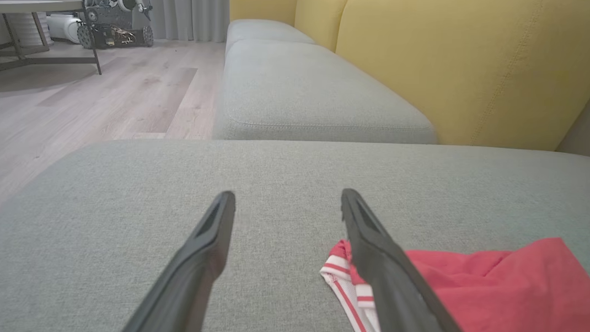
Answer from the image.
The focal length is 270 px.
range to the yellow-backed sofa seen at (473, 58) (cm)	65.0
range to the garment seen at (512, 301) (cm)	17.6
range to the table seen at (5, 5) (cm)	124.2
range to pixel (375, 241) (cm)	8.0
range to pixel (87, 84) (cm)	163.7
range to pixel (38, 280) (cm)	19.9
